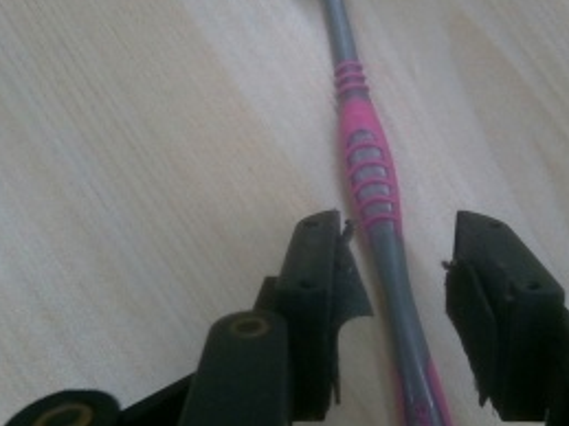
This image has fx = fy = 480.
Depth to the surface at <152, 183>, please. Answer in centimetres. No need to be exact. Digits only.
14
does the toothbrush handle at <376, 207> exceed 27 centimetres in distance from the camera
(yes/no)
No
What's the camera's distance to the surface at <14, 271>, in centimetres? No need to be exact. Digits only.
15
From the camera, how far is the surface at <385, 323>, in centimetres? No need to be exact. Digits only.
14
